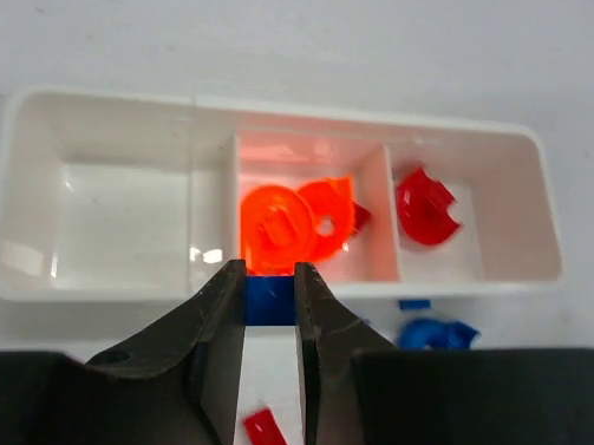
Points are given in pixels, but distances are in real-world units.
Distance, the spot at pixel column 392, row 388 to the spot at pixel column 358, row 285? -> about 0.185 m
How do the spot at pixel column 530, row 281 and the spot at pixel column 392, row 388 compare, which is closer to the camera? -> the spot at pixel column 392, row 388
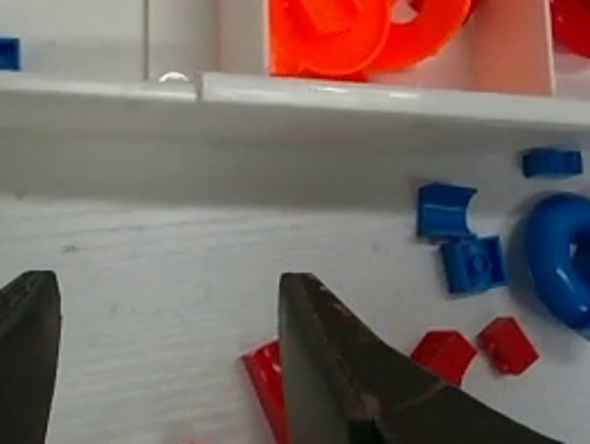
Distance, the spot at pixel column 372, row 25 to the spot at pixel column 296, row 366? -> about 0.154 m
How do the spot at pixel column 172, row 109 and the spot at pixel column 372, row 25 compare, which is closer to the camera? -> the spot at pixel column 172, row 109
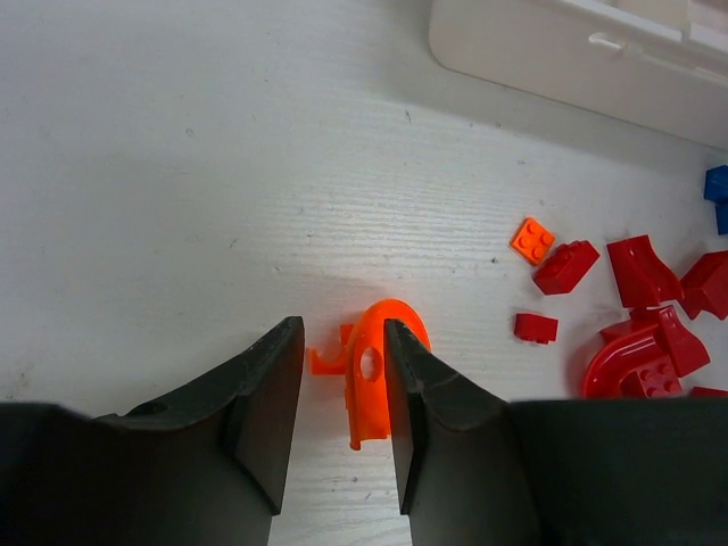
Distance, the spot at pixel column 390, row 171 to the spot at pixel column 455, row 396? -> about 0.125 m
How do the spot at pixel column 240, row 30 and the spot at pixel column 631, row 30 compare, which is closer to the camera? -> the spot at pixel column 631, row 30
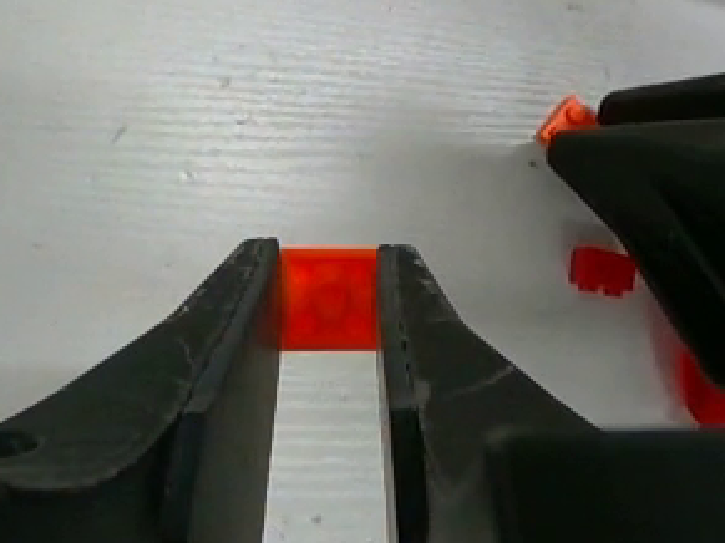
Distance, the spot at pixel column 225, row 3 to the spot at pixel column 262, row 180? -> about 0.046 m
